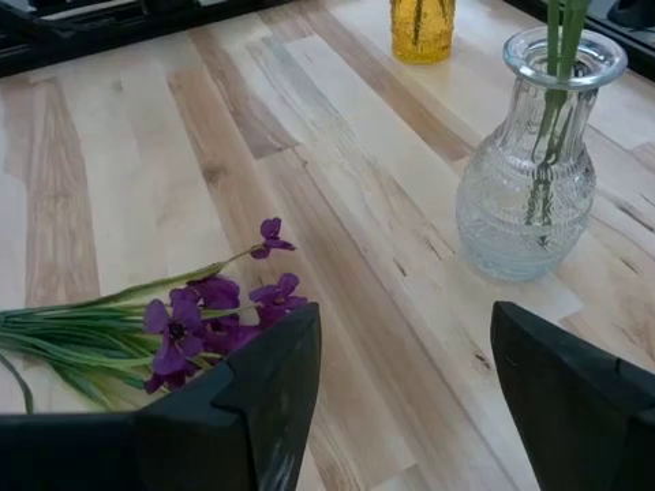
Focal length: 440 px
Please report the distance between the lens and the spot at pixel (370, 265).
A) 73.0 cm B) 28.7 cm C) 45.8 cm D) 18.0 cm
B
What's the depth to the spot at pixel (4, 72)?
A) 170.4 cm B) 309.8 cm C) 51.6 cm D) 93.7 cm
C
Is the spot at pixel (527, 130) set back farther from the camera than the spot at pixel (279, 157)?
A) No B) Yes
A
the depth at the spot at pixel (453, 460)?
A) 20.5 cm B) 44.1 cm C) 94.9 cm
A
